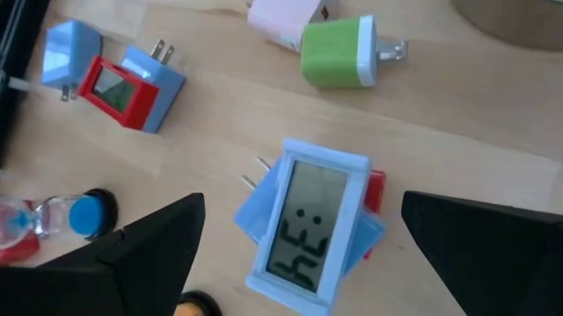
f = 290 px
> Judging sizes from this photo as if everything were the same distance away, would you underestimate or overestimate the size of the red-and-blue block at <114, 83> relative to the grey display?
underestimate
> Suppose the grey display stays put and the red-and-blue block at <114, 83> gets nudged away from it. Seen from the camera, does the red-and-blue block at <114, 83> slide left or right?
left
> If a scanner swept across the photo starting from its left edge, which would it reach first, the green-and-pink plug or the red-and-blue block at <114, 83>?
the red-and-blue block
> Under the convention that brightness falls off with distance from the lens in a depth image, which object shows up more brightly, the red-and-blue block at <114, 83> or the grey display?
the grey display
